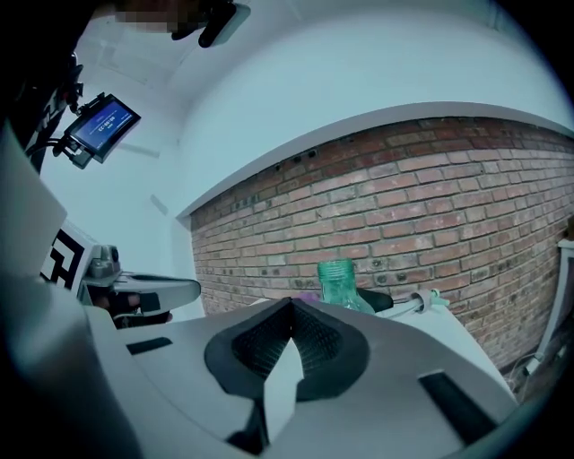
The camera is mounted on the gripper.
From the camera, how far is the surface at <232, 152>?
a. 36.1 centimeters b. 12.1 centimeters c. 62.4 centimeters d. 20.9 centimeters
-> c
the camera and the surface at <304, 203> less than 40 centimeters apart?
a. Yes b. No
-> b
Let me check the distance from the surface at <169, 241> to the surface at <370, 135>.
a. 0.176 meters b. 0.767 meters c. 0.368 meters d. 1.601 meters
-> d
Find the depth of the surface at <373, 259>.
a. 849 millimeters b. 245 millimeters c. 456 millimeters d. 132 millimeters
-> c
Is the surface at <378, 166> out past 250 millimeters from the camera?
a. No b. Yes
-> b
